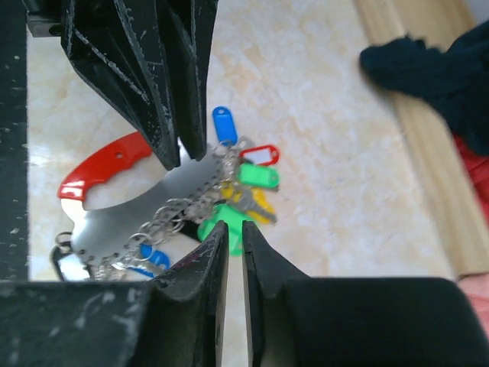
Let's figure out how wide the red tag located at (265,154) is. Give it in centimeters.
2.1cm
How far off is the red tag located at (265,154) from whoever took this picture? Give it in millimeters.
328mm
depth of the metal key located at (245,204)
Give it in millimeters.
293mm
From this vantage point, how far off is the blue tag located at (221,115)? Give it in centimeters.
32.4cm
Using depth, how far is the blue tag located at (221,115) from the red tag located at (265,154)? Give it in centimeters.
6.4cm
